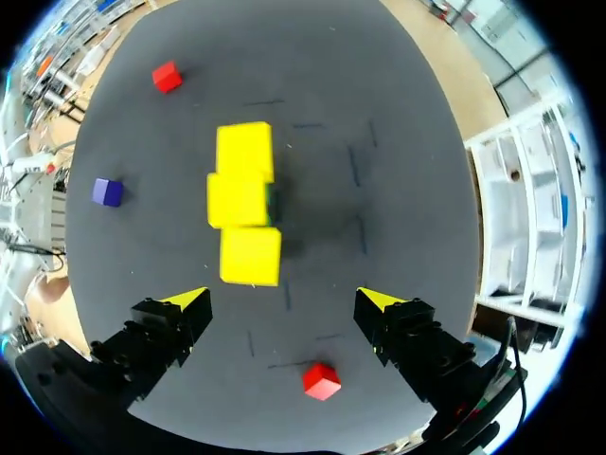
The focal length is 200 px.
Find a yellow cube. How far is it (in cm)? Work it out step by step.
Location: (249, 248)
Endpoints: (249, 284), (251, 228)
Span in pixels = sqrt((251 - 249)**2 + (284 - 228)**2) = 56 px
Real span ~ 3.0 cm
Distance = focal length * real span / span in pixels = 200 * 3.0 / 56 = 10.7 cm
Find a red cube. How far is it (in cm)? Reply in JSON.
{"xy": [167, 78], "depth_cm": 17.3}
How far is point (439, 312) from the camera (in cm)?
19.5
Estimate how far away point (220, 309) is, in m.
0.186
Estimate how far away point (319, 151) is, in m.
0.198
